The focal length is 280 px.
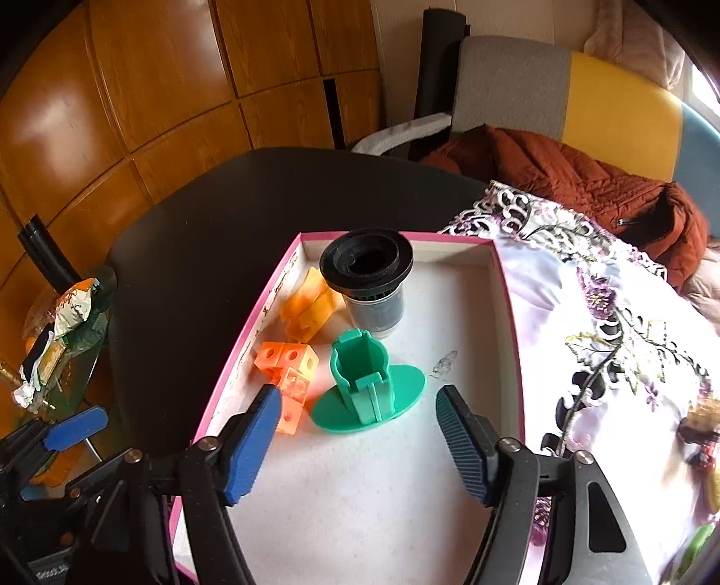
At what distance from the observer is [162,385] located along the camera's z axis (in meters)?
0.207

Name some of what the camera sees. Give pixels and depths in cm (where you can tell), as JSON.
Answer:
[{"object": "floral cloth", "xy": [608, 315]}, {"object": "pink-rimmed white tray", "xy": [509, 288]}, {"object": "green flanged holder", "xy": [360, 374]}, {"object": "black-capped grey canister", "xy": [369, 270], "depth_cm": 17.4}, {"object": "rust jacket", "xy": [585, 180]}]

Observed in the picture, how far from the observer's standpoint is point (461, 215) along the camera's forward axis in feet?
0.968

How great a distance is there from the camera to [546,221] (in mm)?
259

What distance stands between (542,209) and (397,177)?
218 mm

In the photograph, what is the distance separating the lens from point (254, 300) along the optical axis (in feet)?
0.839

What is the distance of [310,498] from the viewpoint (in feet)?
0.452

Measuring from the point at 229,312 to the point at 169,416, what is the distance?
0.117 metres

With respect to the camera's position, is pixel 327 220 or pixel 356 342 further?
pixel 327 220

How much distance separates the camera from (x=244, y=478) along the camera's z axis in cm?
6.9

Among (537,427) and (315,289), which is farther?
(315,289)

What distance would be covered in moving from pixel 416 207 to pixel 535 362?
0.758 ft

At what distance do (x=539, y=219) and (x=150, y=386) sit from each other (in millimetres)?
458

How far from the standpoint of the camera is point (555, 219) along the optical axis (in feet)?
0.840

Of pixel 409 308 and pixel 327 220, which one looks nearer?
pixel 409 308

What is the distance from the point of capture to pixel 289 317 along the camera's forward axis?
0.205m

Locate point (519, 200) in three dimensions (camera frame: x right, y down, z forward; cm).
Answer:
(19.7, -13.9, 27.3)

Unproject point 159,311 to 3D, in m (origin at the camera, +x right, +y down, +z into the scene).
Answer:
(-0.242, -0.004, 0.274)
